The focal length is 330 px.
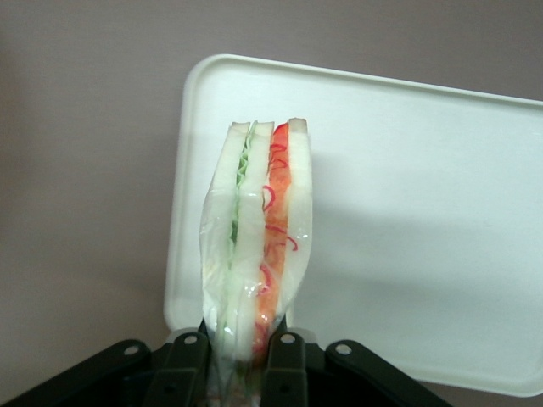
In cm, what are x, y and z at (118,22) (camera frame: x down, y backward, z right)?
(-15.8, -27.9, -13.2)

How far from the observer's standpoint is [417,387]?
0.092m

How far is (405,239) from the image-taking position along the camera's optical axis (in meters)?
0.296

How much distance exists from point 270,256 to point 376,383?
62 millimetres

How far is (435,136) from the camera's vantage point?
11.00 inches

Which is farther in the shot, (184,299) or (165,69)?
(184,299)

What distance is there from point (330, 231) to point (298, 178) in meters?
0.143

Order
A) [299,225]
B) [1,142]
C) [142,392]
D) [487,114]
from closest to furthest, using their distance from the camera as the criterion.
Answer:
[142,392], [299,225], [487,114], [1,142]

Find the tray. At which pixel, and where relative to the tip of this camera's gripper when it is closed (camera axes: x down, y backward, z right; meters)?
(407,212), offset (-0.048, -0.128, 0.131)

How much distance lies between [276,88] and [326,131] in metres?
0.056

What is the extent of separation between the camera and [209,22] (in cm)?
27.5

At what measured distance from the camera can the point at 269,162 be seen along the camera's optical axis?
0.571 ft

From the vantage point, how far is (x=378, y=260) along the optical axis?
0.987ft

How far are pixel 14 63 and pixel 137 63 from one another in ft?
0.363

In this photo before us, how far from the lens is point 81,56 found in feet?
0.936

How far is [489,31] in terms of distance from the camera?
0.867 ft

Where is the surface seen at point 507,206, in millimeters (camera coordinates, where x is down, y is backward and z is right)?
(-1, -287, 205)

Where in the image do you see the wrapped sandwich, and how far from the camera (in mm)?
(259, 237), 142 mm

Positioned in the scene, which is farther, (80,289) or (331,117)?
(80,289)
